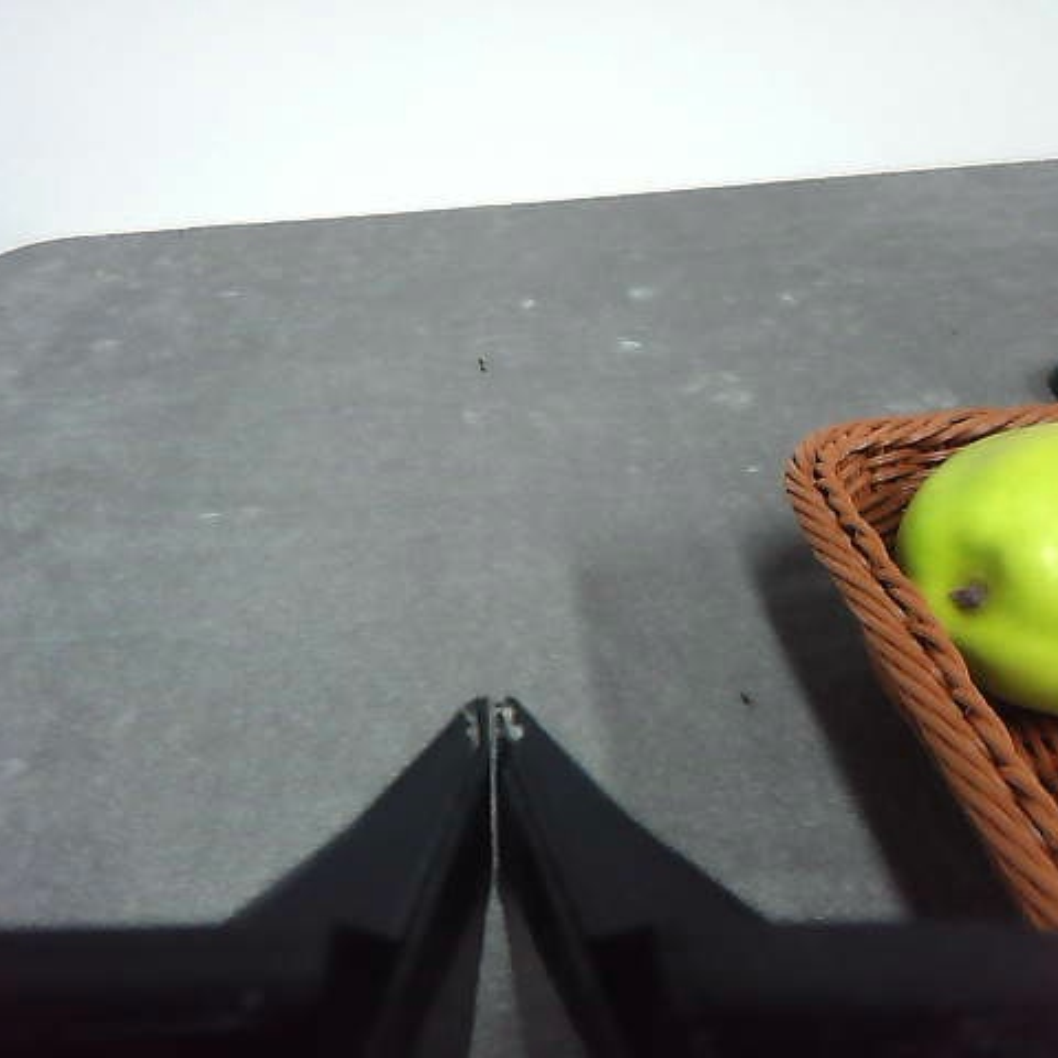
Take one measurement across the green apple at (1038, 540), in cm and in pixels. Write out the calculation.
Real size ~ 7.0 cm
Edge pixels: (1038, 426), (1038, 710)
Apparent size = 710 - 426 = 284 px
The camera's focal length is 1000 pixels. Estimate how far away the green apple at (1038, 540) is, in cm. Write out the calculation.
Distance = focal length * real size / apparent size = 1000 * 7.0 / 284 = 24.6 cm
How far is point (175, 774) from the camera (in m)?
0.286
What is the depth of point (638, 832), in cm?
9.5
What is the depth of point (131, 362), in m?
0.533
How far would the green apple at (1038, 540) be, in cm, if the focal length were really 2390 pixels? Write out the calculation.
Distance = focal length * real size / apparent size = 2390 * 7.0 / 284 = 58.9 cm
